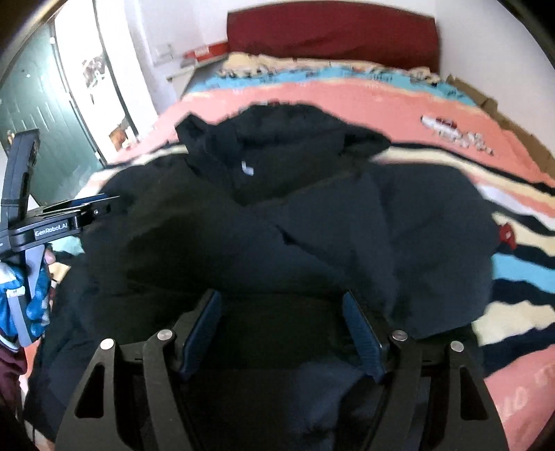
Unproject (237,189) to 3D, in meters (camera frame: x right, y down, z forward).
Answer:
(-0.061, -0.065, 0.281)

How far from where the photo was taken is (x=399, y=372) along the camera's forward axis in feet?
0.169

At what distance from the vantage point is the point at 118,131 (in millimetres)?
1864

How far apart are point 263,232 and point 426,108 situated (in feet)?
2.591

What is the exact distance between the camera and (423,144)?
1.178 ft

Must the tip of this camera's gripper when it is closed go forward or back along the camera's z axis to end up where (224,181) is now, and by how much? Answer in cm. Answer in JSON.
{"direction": "forward", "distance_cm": 15.0}

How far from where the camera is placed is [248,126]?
347mm

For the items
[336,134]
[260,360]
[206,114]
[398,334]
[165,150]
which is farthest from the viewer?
[206,114]

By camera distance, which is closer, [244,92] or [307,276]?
[307,276]

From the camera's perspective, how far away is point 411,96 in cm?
58.7

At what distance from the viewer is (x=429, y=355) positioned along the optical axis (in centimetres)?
6.0

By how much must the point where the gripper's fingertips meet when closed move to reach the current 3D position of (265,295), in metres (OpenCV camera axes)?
(-0.010, -0.004, -0.012)

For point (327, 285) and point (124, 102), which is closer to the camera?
point (327, 285)

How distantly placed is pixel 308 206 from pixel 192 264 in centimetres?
8.7

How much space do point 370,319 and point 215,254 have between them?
0.295 ft

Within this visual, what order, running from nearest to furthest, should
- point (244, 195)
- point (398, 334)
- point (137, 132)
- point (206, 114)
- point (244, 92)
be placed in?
point (398, 334) < point (244, 195) < point (206, 114) < point (244, 92) < point (137, 132)

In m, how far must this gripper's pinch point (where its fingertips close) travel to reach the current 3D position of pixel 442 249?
0.123

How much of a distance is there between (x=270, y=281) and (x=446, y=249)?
0.439 feet

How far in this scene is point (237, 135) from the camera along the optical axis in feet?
1.024

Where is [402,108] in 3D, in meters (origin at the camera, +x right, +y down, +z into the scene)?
(0.380, -0.408, 0.509)

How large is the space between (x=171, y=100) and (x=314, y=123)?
4.191 feet

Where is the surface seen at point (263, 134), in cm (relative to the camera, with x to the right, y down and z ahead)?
(-3.0, -16.9, 32.1)

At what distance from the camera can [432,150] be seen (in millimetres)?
342

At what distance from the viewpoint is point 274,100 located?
0.586 meters

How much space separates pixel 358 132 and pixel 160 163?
1.104 feet

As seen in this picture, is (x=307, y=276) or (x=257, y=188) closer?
(x=307, y=276)

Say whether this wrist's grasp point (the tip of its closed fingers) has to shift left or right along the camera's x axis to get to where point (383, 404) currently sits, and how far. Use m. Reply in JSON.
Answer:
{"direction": "right", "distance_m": 0.028}
